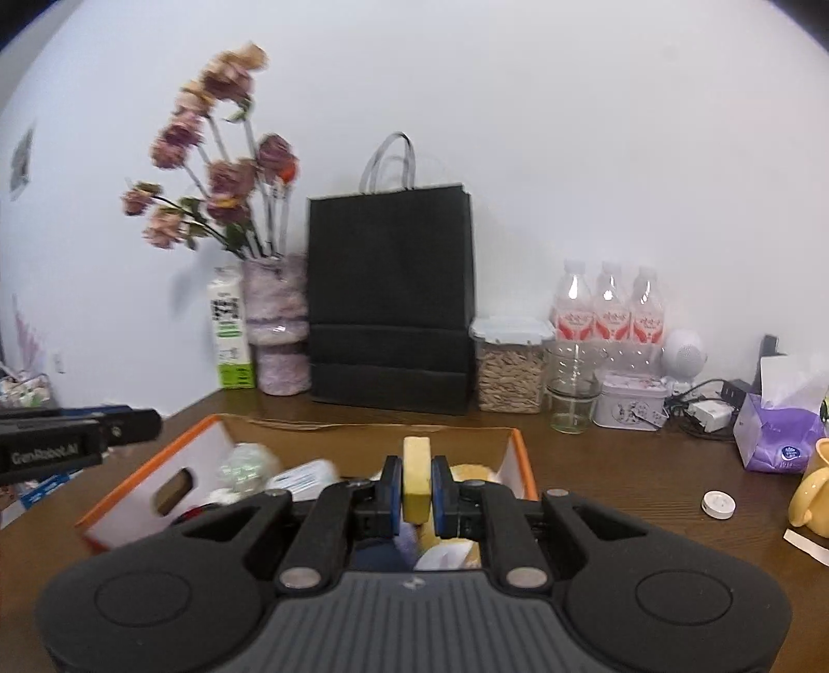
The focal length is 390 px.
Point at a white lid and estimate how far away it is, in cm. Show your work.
Location: (499, 328)
Opposite edges: (470, 328), (553, 332)
Apparent size = √((553 - 470)² + (332 - 328)²) = 83 px
True size ≈ 12.0 cm
Distance = focal length × true size / apparent size = 390 × 12.0 / 83 = 56.4 cm
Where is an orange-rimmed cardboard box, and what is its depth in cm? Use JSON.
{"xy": [128, 515], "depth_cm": 24.4}
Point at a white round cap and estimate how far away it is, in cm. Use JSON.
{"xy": [718, 503], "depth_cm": 29.2}
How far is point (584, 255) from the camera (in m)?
0.562
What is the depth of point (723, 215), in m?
0.463
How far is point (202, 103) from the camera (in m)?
0.422
